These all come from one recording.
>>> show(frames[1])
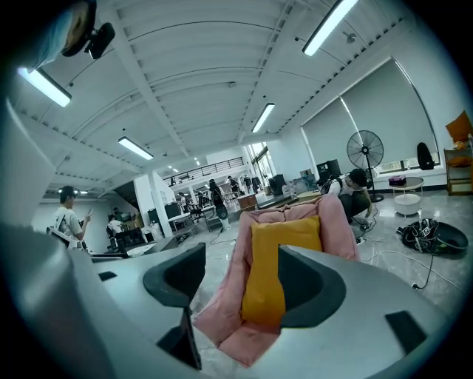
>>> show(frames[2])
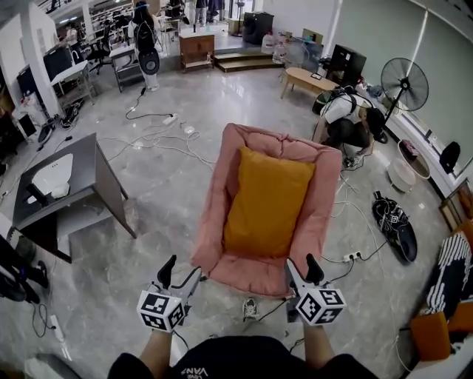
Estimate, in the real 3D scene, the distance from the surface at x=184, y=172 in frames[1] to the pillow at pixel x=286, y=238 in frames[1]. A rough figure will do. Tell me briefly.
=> Roughly 18ft in a straight line.
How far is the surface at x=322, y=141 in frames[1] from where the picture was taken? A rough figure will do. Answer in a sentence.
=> That's 9ft.
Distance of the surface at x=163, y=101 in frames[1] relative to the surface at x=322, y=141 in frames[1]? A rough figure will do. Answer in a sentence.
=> I'd say 14ft.
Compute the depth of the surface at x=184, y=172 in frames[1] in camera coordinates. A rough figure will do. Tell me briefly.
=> Roughly 16ft.
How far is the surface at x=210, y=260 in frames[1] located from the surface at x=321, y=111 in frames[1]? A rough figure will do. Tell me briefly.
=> Looks like 16ft.
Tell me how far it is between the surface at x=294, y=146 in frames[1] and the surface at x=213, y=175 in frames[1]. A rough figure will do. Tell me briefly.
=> Around 12ft.
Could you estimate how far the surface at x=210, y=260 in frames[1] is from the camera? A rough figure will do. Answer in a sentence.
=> I'd say 6ft.
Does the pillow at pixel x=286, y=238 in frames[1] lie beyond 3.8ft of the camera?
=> no
